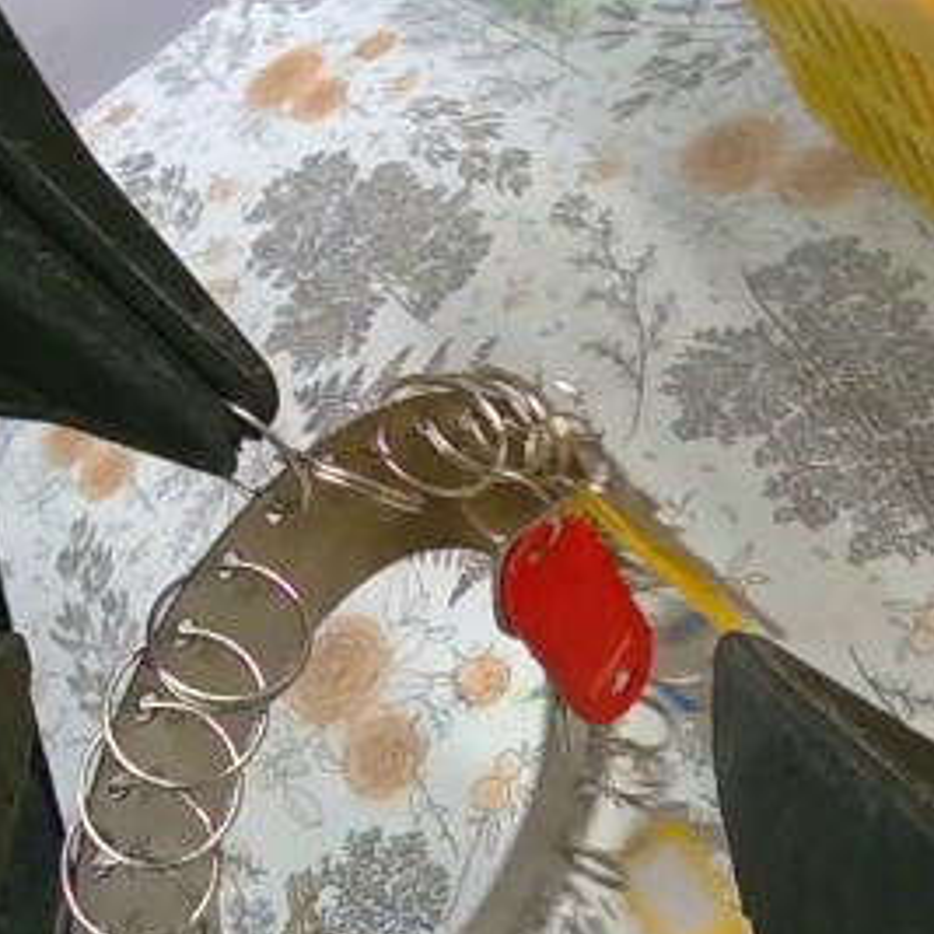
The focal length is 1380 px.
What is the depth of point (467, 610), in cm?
44.8
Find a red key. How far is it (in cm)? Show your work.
Position in the image: (561, 592)
Endpoints: (529, 647), (631, 592)
Size in pixels = √((631 - 529)² + (647 - 592)²) = 116 px
Actual size ≈ 1.7 cm
Distance from the camera = focal length · actual size / size in pixels = 1380 · 1.7 / 116 = 20.2 cm
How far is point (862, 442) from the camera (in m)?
0.409
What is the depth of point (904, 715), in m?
0.356
